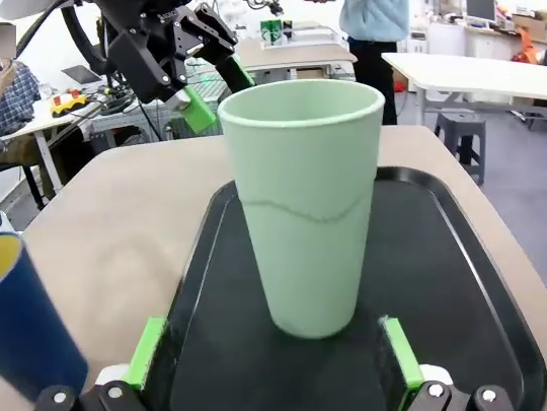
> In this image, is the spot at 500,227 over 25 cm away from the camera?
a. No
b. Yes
b
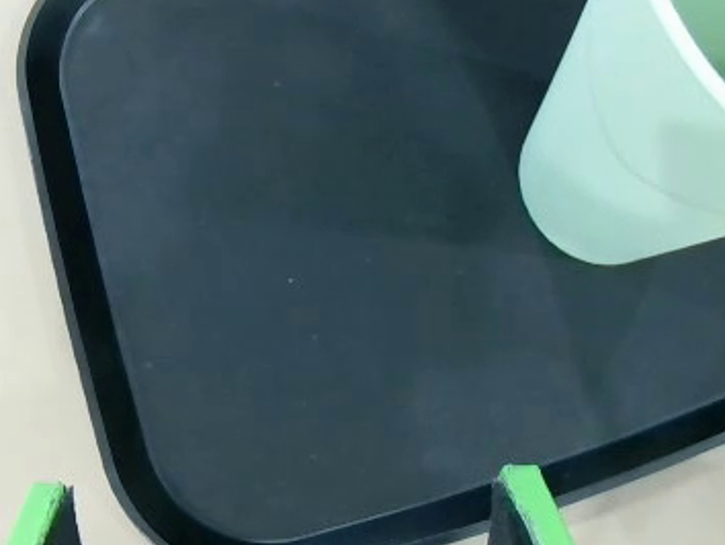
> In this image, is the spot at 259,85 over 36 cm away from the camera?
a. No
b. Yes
a
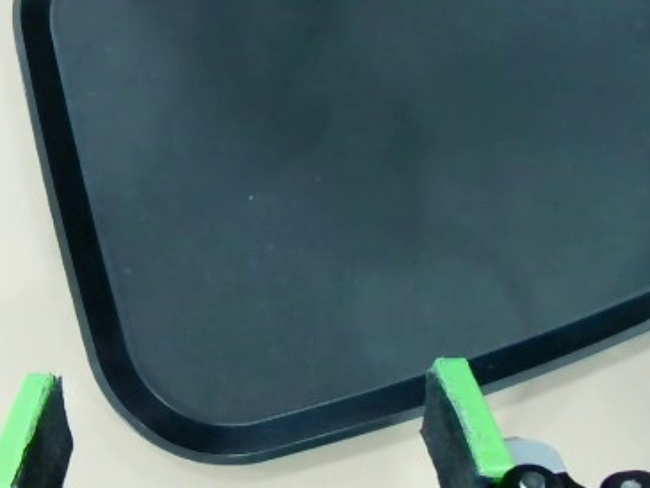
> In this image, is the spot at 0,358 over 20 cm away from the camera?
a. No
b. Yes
b
